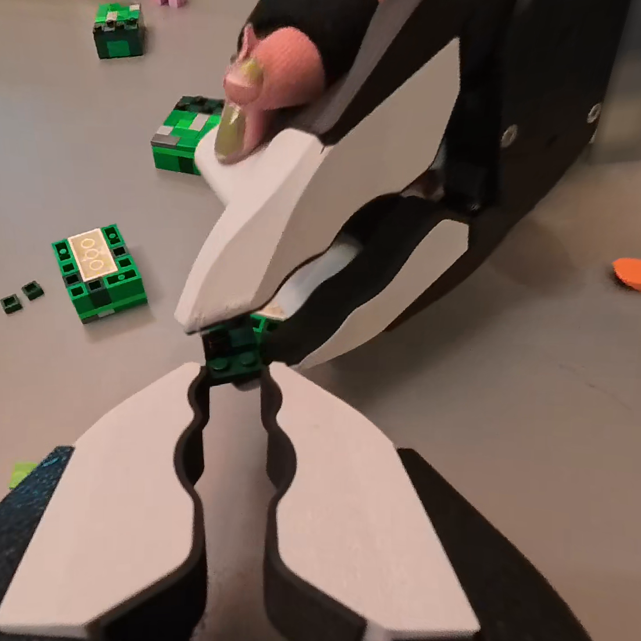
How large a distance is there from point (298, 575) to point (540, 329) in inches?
7.45

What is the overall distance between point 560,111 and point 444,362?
0.297 feet

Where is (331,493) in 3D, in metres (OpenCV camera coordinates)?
(0.002, 0.032, 0.082)

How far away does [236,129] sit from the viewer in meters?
0.138

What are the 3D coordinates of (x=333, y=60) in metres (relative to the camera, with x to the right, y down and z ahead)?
(0.001, -0.064, 0.136)

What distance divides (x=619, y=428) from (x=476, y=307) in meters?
0.072

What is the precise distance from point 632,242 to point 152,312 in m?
0.232

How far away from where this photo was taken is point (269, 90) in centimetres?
13.4

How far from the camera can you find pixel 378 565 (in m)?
0.069

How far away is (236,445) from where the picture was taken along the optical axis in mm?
172

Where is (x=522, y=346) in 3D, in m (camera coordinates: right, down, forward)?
(0.082, 0.014, 0.219)

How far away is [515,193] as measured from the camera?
0.577 ft

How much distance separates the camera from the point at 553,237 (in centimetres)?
26.6

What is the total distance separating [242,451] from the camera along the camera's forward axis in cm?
17.1

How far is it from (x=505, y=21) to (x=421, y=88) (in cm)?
2.6

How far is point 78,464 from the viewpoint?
79 millimetres

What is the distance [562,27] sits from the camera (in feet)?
0.486
